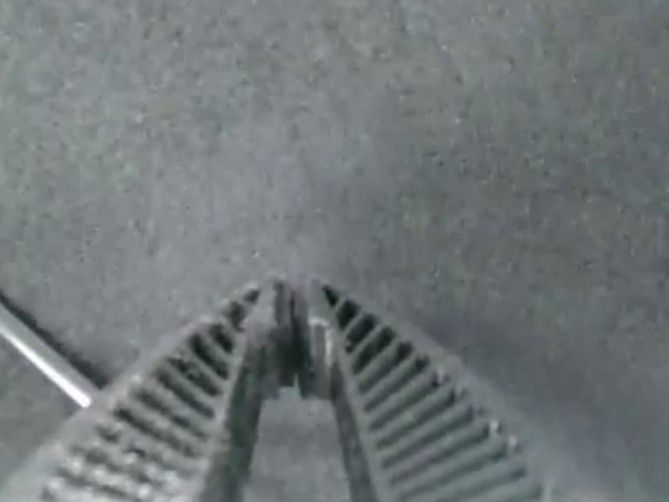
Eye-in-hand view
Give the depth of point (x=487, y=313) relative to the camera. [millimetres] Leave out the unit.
152

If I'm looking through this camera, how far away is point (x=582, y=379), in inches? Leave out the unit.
5.9

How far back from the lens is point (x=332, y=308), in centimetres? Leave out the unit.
12.4

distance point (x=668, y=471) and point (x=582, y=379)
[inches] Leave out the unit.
0.9

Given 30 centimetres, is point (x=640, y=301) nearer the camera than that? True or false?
true

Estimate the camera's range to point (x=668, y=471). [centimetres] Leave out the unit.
14.9

